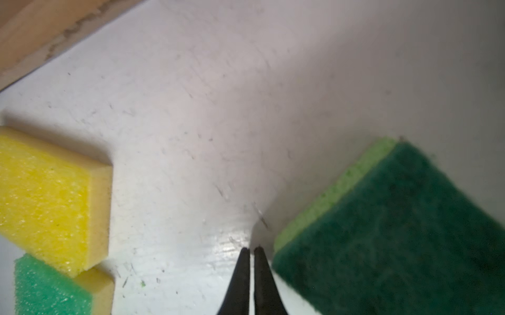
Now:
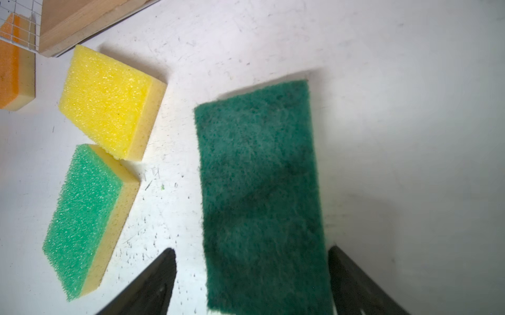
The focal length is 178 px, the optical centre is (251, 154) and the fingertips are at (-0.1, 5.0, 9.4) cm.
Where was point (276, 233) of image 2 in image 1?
out of view
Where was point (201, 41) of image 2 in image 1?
[142, 109]
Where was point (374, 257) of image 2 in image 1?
out of view
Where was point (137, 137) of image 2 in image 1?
[93, 240]
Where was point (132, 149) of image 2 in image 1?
[92, 254]
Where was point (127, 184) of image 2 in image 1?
[98, 293]
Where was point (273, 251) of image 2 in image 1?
out of view
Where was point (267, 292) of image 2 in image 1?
out of view
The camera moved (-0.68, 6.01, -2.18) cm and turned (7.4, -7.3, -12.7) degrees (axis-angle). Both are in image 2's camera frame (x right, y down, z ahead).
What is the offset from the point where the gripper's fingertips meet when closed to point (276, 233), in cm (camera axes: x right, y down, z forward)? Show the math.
Same point in image 1: out of view, so can't triangulate
Depth ≈ 8.9 cm
Right of the camera ≈ 1.2 cm
Down from the camera ≈ 3.7 cm
From the fingertips = (right, down, depth) − fingertips = (1.2, 3.7, 8.9) − (-0.1, 5.0, 9.4) = (1.3, -1.3, -0.5) cm
Between the fingers? maybe
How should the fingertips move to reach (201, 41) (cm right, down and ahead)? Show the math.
Same point in image 1: (142, 109)
Lens distortion: small
Without the rotation = (142, 109) rotated by (-7.4, 7.3, 12.7) degrees = (182, 116)
Parallax in y = 116 − 41 = 75 px
Pixels from centre = 116 − 154 = -38 px
Depth = (focal length × move down − pixels from centre × move ahead) / parallax = (178 × 6.01 − (-38) × (-2.18)) / 75 = (1069.78 − 82.84) / 75 = 986.94 / 75 = 13.2 cm
Right of the camera ≈ -3.7 cm
Down from the camera ≈ -8.0 cm
From the fingertips = (right, down, depth) − fingertips = (-3.7, -8.0, 13.2) − (-0.1, 5.0, 9.4) = (-3.6, -13.0, 3.8) cm
Between the fingers? no
